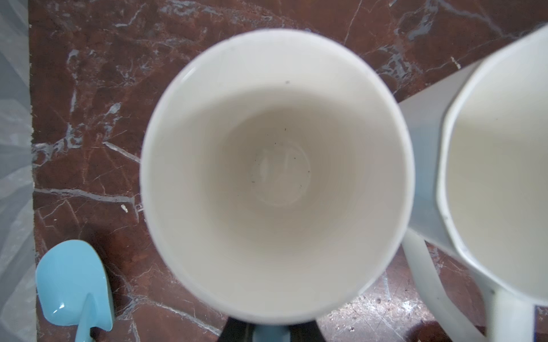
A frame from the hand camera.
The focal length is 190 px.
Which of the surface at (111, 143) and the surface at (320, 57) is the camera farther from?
The surface at (111, 143).
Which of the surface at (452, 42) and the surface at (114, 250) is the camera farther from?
The surface at (114, 250).
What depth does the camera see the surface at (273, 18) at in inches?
Approximately 6.7 in.
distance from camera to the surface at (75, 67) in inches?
Approximately 7.3 in.
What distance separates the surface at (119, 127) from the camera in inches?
Approximately 7.3 in.
